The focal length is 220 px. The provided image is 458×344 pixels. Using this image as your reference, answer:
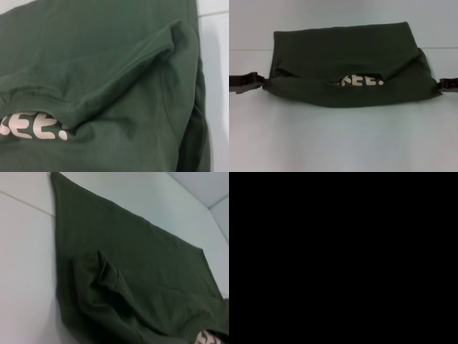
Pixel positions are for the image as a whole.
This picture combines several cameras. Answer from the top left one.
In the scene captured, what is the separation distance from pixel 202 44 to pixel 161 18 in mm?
82

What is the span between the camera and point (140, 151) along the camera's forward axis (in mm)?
243

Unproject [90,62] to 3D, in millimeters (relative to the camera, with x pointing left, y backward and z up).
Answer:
(42, -345, 38)

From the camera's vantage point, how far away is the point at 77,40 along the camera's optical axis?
0.382 metres

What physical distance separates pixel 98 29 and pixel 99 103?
0.489ft

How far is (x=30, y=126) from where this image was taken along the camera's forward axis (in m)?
0.315

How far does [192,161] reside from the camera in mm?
226

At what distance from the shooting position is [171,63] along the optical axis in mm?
282

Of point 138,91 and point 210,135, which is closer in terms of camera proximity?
point 210,135

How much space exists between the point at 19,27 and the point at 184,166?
43.7cm

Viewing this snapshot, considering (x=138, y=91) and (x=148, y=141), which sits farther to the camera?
(x=138, y=91)

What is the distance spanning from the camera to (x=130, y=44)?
1.083 ft

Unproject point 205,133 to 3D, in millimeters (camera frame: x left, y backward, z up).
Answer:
(-94, -231, -50)

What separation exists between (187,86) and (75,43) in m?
0.211

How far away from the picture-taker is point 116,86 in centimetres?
28.7

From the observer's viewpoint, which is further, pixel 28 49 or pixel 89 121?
pixel 28 49

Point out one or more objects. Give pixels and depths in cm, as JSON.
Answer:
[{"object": "lettering", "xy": [38, 127], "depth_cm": 31.0}, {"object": "shirt", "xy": [107, 43], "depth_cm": 35.0}]

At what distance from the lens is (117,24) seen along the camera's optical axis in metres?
0.361
